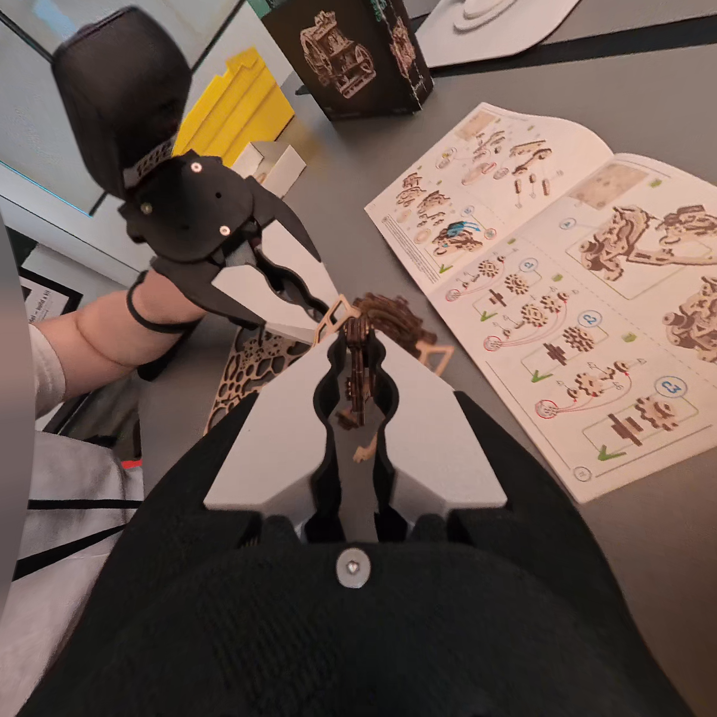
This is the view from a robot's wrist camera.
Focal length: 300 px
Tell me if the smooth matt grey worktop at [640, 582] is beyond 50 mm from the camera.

Yes

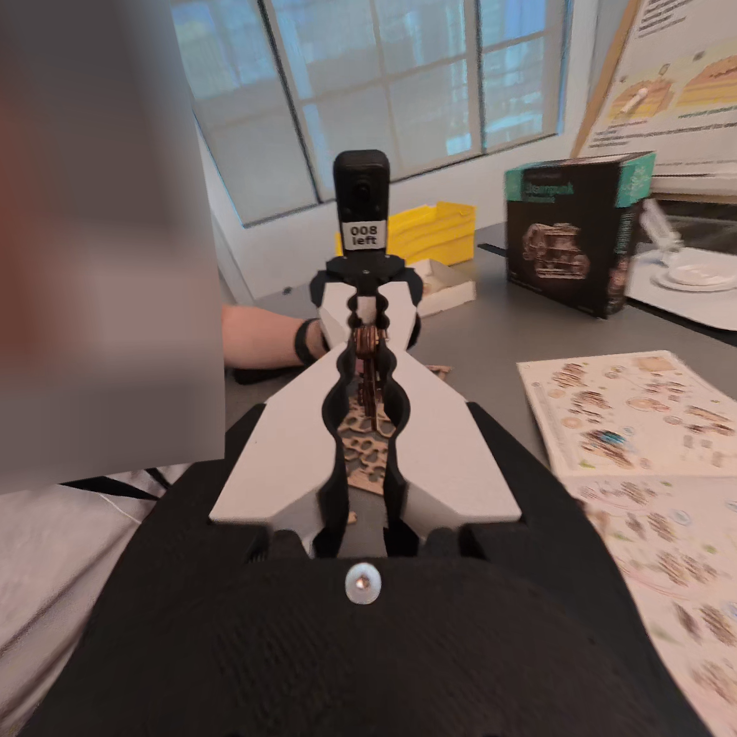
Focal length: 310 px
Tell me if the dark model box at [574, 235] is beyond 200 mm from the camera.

Yes

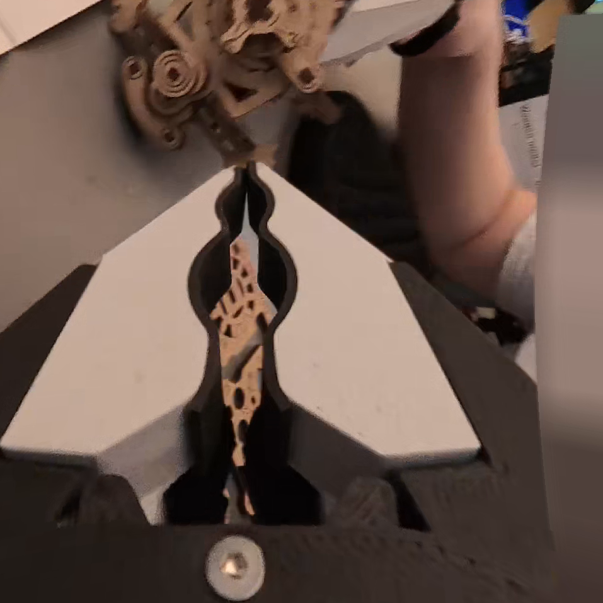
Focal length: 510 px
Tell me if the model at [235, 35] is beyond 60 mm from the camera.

Yes

